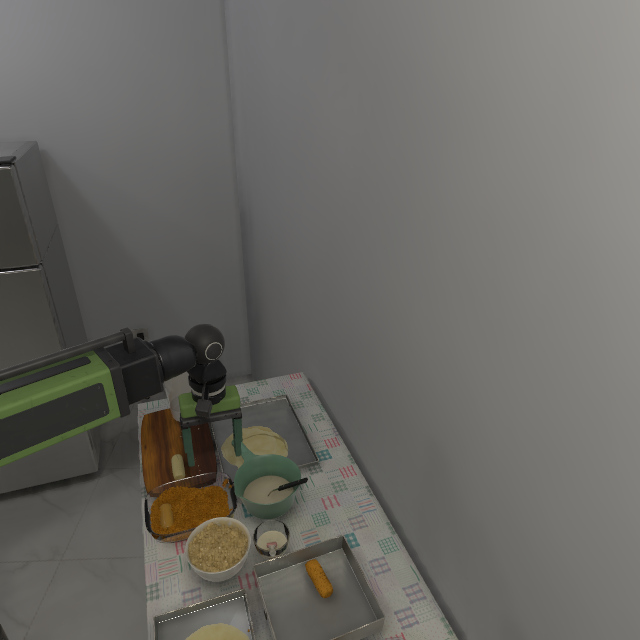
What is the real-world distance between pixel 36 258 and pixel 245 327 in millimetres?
1319

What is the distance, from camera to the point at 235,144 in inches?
95.78

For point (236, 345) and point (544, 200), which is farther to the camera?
point (236, 345)

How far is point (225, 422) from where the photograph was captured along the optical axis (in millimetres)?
1537

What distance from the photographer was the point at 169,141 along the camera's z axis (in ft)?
7.706

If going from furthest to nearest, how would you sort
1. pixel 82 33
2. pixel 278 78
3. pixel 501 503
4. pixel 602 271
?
1. pixel 82 33
2. pixel 278 78
3. pixel 501 503
4. pixel 602 271

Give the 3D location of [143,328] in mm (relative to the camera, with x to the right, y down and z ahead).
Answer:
(-986, 47, 2717)

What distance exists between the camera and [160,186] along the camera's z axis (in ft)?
7.957

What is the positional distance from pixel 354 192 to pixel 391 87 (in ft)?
0.906

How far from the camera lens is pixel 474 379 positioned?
0.804 metres

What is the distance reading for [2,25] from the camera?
6.413 ft

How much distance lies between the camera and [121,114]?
2231 millimetres

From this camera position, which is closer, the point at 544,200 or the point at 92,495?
the point at 544,200

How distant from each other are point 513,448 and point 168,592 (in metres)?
0.796

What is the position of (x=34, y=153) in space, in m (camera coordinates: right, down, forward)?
(-1.198, -0.698, 2.040)

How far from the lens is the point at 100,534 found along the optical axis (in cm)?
204.6

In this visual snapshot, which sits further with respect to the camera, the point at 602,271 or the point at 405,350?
the point at 405,350

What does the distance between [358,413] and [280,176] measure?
0.897 m

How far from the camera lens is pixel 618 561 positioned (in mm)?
582

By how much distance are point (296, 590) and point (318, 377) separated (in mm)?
735

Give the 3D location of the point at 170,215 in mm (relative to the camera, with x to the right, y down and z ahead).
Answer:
(-770, -538, 2504)

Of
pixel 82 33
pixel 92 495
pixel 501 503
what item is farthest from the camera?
pixel 92 495

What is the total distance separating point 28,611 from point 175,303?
1.519 m
